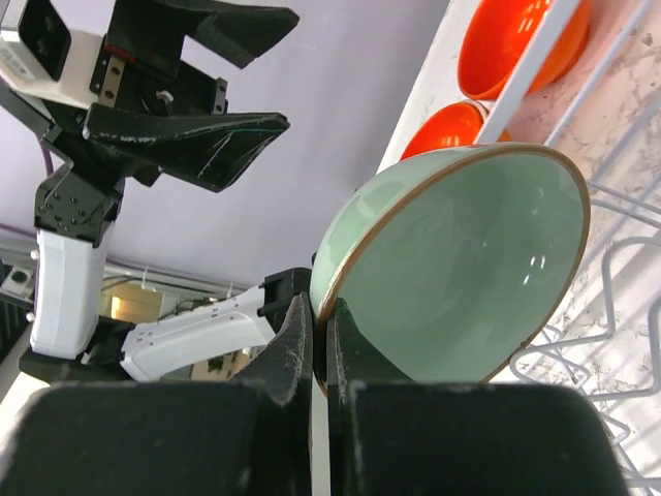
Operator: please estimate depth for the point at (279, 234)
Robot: around 817 mm
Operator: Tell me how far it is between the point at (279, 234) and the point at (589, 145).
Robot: around 611 mm
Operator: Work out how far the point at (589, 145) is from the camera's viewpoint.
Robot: around 275 mm
